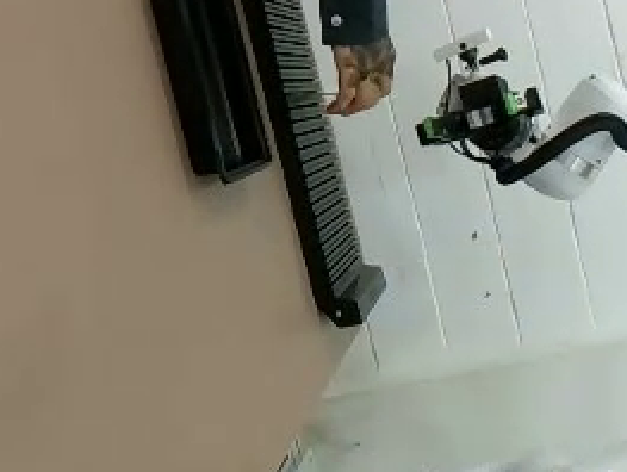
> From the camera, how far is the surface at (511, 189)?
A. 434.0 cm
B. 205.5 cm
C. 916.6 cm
B
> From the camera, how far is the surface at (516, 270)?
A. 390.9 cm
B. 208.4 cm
B
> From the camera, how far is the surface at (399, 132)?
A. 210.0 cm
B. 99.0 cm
A
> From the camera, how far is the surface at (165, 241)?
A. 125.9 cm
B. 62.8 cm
B
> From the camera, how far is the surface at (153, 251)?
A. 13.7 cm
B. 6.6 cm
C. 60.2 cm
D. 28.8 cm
C
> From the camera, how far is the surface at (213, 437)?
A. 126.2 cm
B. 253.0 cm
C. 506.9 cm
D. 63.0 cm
D
